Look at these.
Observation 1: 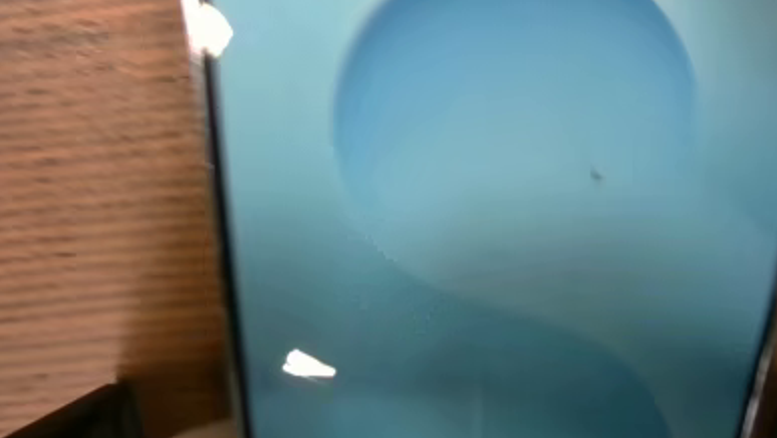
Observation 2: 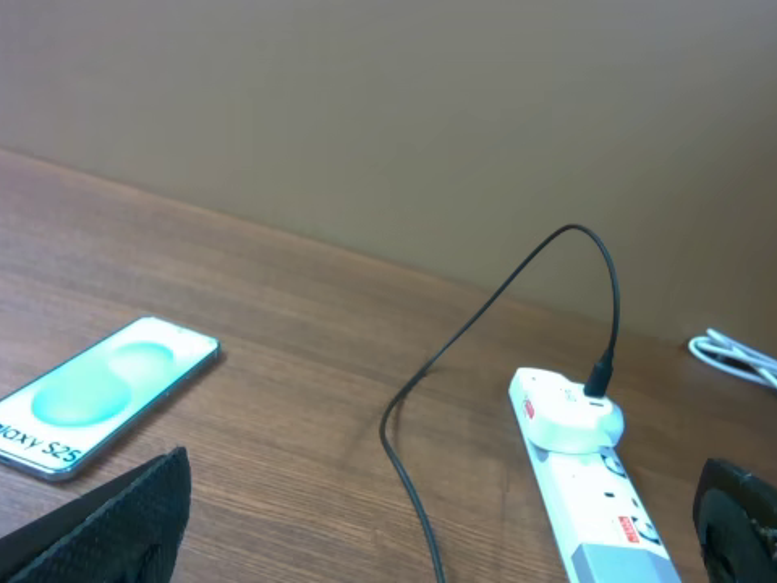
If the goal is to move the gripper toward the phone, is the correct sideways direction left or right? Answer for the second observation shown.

Left.

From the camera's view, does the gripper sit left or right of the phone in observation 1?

Left.

